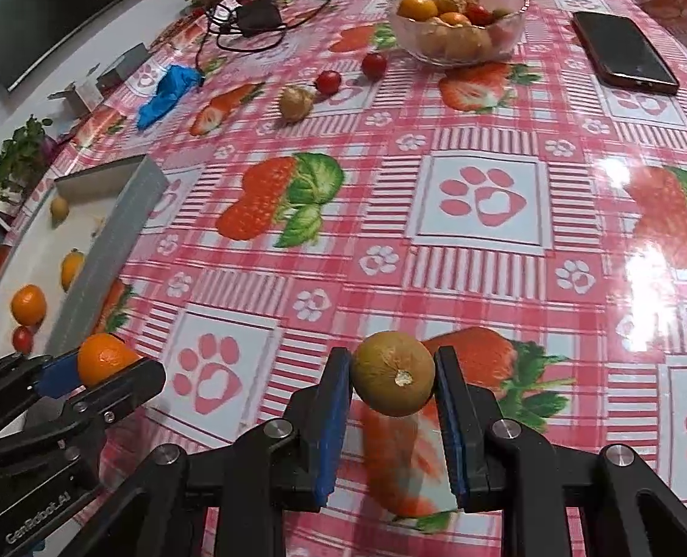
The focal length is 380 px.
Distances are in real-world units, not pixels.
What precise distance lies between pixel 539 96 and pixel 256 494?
28.2 centimetres

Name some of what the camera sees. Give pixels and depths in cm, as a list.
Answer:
- brown-green round fruit (392, 373): 10.1 cm
- brown fruit (296, 102): 26.7 cm
- blue cloth (167, 87): 40.2 cm
- phone (623, 51): 21.5 cm

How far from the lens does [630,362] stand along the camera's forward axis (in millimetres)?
122

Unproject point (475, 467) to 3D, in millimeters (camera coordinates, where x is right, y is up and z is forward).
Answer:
(26, -39, 66)

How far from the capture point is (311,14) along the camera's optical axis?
1.445 ft

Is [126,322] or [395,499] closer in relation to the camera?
[395,499]

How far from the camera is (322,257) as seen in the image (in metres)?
0.200

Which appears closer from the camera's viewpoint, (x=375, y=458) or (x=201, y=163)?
(x=375, y=458)

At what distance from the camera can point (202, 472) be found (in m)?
0.069

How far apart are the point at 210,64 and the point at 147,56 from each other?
5.970 ft

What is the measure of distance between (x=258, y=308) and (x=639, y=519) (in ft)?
0.600

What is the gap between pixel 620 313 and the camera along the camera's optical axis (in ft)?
0.439

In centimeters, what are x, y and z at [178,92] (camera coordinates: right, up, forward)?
(-21.0, 22.3, 39.2)

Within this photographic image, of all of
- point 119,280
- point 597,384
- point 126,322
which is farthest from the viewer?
point 119,280

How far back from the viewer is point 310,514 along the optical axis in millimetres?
133

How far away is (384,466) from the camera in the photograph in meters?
0.135

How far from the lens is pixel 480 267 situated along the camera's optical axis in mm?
168

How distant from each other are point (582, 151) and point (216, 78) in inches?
16.16
